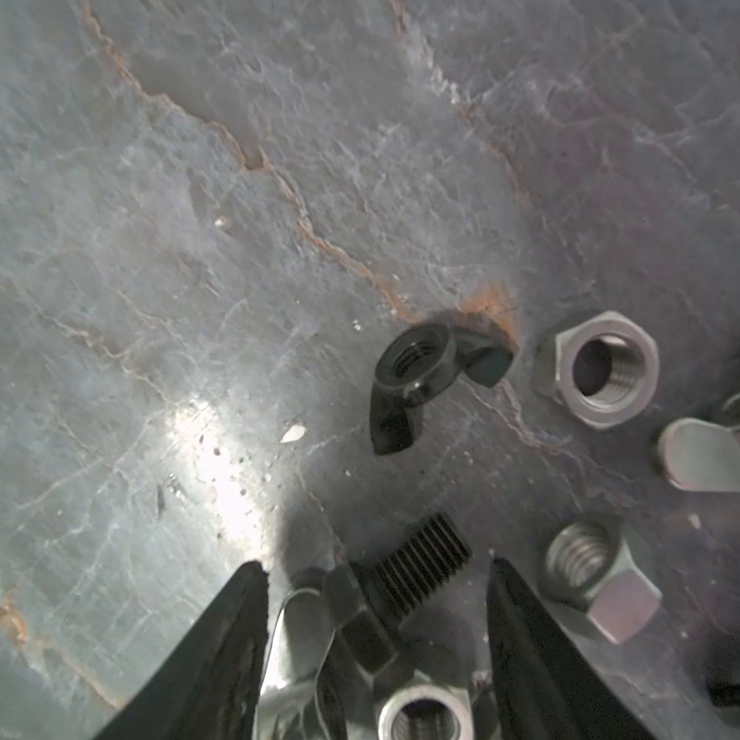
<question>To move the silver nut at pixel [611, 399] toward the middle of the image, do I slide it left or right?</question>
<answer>Left.</answer>
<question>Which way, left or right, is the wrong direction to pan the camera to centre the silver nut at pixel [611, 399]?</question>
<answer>Left.</answer>
